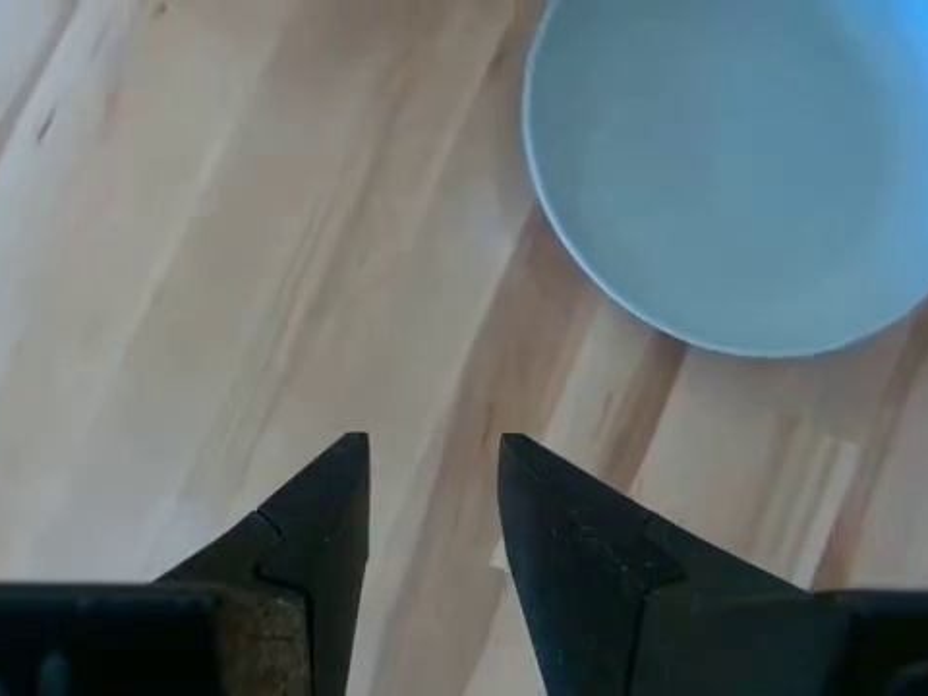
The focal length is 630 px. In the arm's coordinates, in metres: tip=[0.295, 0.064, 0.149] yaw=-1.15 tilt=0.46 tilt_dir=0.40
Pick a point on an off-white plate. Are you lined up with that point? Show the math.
Off-white plate: pixel (760, 132)
Where the gripper would land: (408, 441)
Offset right in the picture ≈ 0.161 m
Offset up in the picture ≈ 0.136 m
Picture right, in the arm's axes = (cos(yaw), sin(yaw)) = (cos(-1.15), sin(-1.15)) = (0.408, -0.913)
Picture up, in the arm's axes = (-sin(yaw), cos(yaw)) = (0.913, 0.408)
Move = offset right * picture right + offset up * picture up = 0.161 * (0.408, -0.913) + 0.136 * (0.913, 0.408) = (0.190, -0.092) m
New position = tip + move = (0.295, 0.064) + (0.190, -0.092) = (0.485, -0.028) m
Distance to move = sqrt(0.190^2 + (-0.092)^2) = 0.211 m
Lined up (within 0.02 m)? 0.211 >= 0.02, so no
